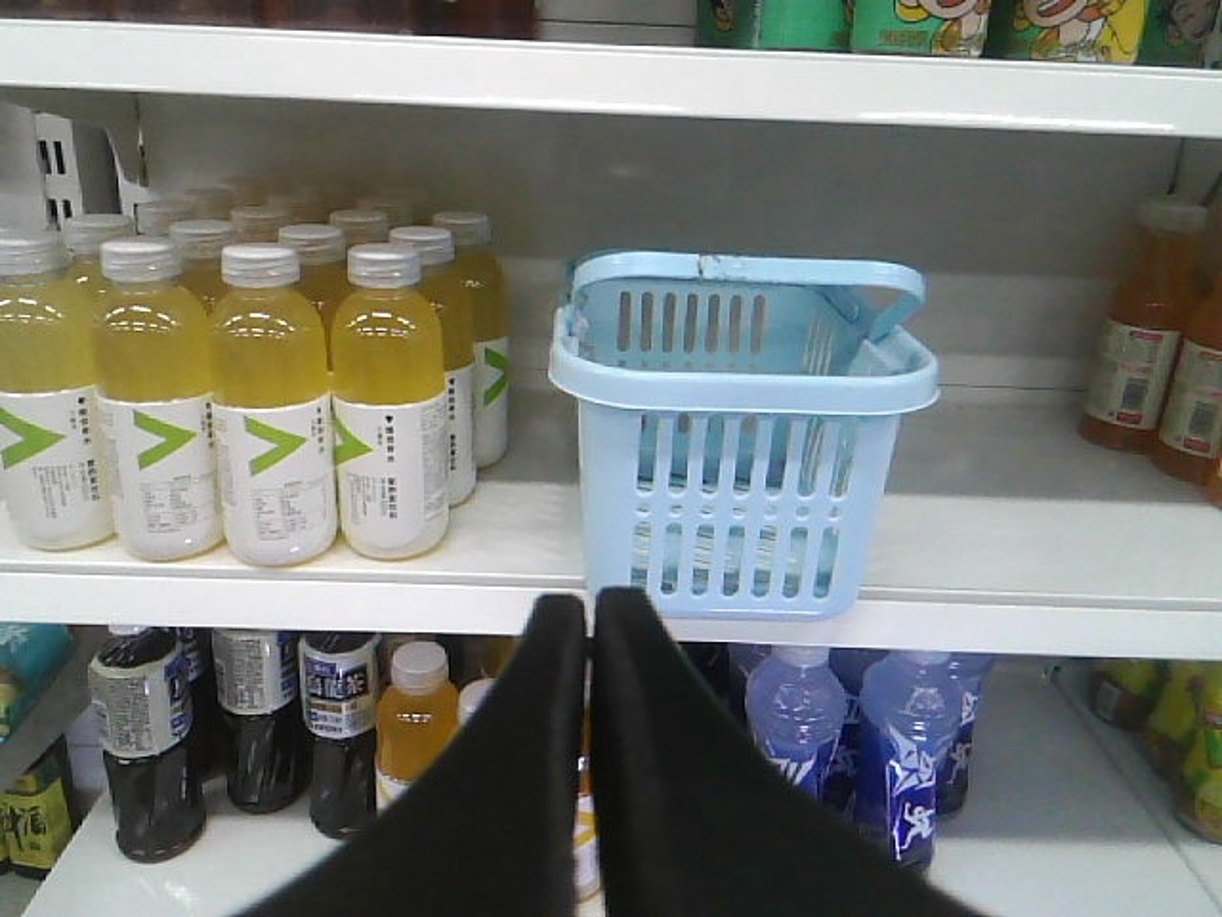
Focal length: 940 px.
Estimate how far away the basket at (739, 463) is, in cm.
51.4
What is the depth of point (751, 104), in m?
0.45
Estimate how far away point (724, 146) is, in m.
0.81
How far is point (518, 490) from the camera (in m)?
0.67
